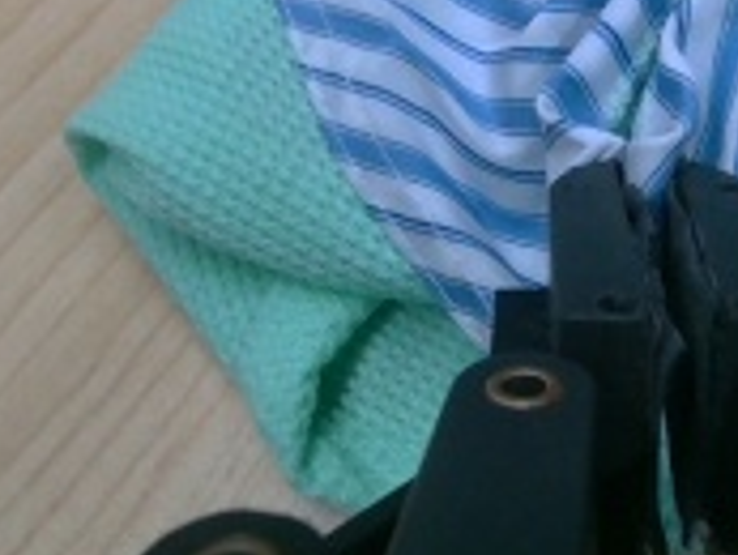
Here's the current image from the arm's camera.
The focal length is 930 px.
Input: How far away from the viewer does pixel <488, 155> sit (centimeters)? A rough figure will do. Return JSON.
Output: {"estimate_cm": 10}
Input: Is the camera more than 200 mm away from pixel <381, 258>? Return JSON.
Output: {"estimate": false}
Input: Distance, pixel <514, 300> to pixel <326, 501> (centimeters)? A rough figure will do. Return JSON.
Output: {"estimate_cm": 6}
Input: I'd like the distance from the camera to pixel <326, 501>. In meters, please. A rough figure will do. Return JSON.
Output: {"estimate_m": 0.13}
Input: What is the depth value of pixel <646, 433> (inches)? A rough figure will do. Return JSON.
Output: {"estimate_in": 3}
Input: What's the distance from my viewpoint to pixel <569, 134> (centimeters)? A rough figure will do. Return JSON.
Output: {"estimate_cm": 10}
